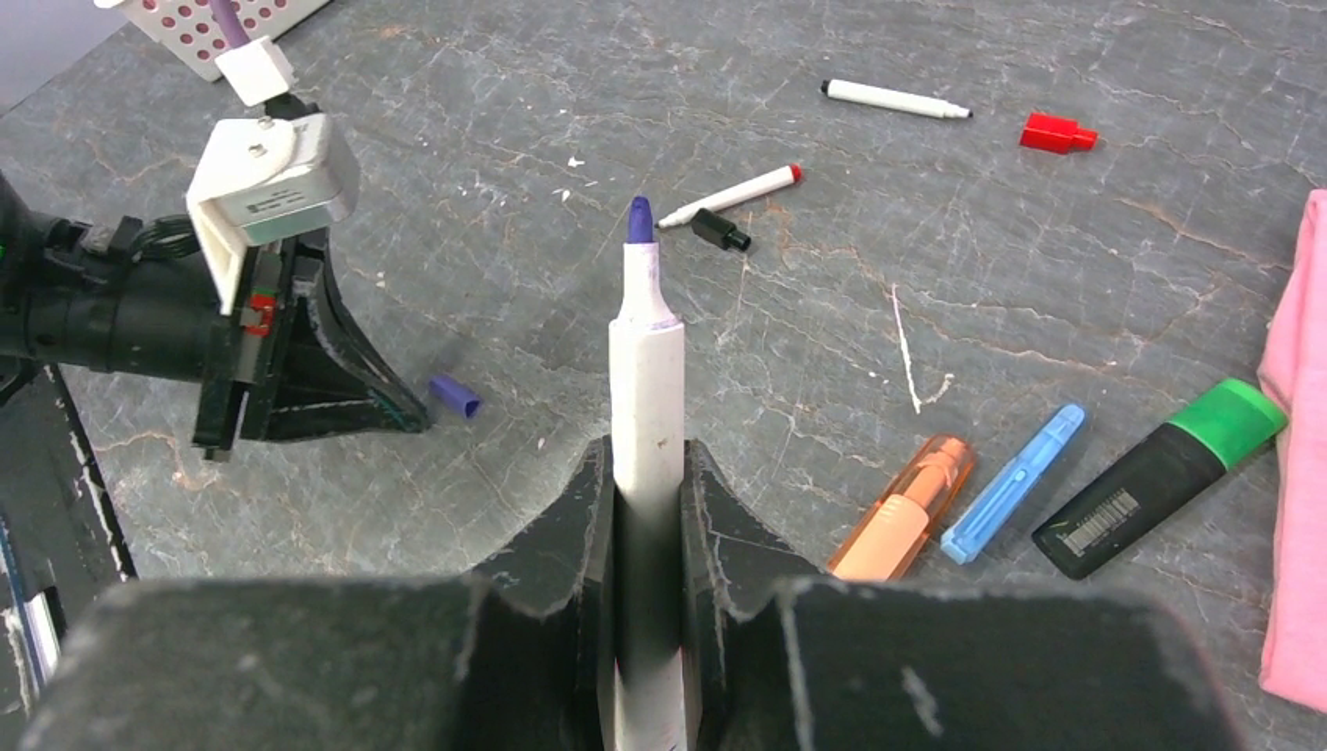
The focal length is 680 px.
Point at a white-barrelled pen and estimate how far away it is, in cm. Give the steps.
Pixel: (841, 89)
Edges: (821, 86), (970, 114)
Apparent size = √((970 - 821)² + (114 - 86)²) = 152 px
Real size ≈ 8.3 cm
Distance from the camera = focal length × real size / apparent size = 680 × 8.3 / 152 = 37.1 cm
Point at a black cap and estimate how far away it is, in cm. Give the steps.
Pixel: (715, 230)
Edges: (693, 217), (747, 246)
Apparent size = √((747 - 693)² + (246 - 217)²) = 61 px
Real size ≈ 3.4 cm
Distance from the camera = focal length × real size / apparent size = 680 × 3.4 / 61 = 37.9 cm
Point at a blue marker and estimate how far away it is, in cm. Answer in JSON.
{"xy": [964, 538], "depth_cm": 26.6}
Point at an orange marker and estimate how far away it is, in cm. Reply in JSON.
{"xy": [881, 546], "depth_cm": 28.2}
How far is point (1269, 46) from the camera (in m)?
0.343
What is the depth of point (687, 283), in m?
0.370
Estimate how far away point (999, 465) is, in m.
0.296
